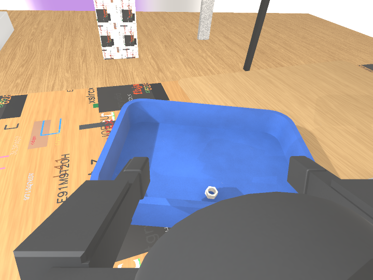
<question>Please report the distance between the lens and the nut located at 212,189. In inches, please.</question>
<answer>Approx. 7.8 in</answer>
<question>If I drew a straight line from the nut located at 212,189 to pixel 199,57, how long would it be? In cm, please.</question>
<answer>Approx. 266.7 cm</answer>
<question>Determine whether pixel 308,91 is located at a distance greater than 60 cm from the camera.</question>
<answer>No</answer>
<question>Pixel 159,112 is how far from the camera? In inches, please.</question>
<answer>Approx. 10.1 in</answer>
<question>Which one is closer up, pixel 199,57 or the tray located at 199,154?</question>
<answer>The tray located at 199,154</answer>
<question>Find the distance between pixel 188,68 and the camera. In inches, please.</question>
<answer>Approx. 93.9 in</answer>
